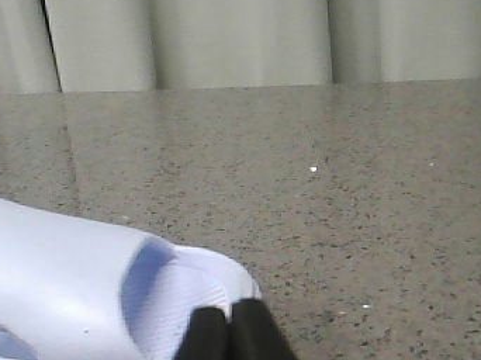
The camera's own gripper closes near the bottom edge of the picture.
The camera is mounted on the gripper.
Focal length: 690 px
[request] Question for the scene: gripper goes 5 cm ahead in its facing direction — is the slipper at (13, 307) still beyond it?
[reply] Yes.
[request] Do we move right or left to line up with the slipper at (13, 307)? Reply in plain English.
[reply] I'd say left.
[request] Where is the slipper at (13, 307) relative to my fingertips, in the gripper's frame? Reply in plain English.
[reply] Shift 7.4 cm to the left, 5.8 cm down and 10.8 cm forward.
